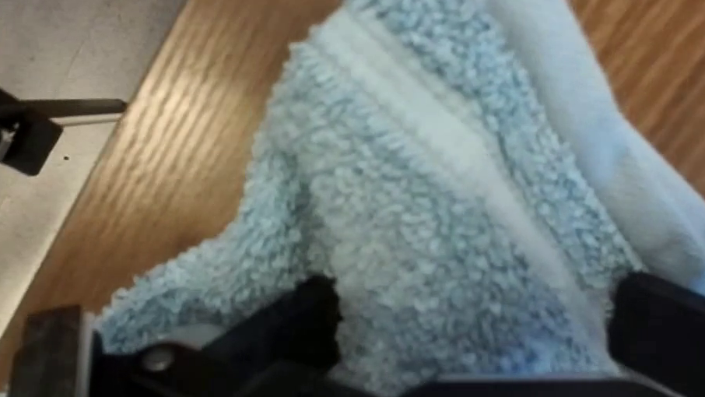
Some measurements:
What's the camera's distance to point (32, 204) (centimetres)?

It's 88.2 cm away.

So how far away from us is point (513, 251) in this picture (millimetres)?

130 mm, roughly.

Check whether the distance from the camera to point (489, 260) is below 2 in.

no

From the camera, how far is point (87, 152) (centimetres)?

It's about 85.8 cm away.

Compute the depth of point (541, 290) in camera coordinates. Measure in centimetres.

I'd estimate 13.1 cm.

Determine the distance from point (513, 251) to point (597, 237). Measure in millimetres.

Looks like 20 mm.

